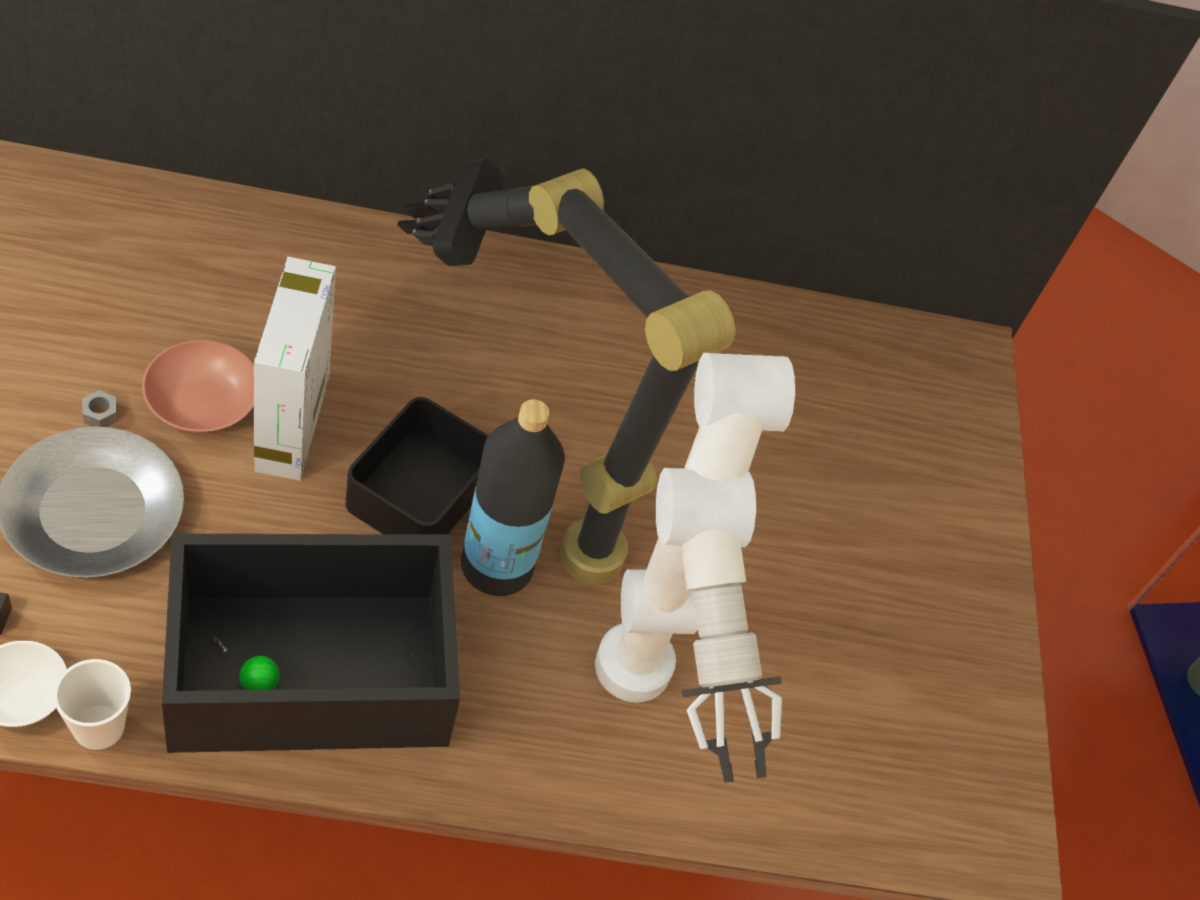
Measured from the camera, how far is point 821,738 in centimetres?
183.1

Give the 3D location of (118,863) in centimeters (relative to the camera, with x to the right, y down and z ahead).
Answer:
(-71.9, 61.8, 236.5)

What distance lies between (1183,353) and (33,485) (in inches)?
96.70

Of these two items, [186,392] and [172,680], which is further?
[186,392]

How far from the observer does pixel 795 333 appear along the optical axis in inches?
85.86

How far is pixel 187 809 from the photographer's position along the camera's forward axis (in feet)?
7.972

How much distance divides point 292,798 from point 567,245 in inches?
34.69

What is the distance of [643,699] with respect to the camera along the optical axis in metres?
1.808

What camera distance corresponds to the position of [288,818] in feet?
8.037

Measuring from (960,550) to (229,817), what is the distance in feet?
3.913

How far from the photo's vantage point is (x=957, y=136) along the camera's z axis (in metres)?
1.980

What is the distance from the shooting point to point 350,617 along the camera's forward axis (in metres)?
1.810

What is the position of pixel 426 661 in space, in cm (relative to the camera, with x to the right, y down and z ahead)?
(-19.7, 24.0, 179.5)

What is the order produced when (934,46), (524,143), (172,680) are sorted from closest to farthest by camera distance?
1. (172,680)
2. (934,46)
3. (524,143)

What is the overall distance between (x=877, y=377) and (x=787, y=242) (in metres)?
0.221

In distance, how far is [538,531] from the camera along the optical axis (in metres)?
1.769

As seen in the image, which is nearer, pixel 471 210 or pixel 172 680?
pixel 172 680
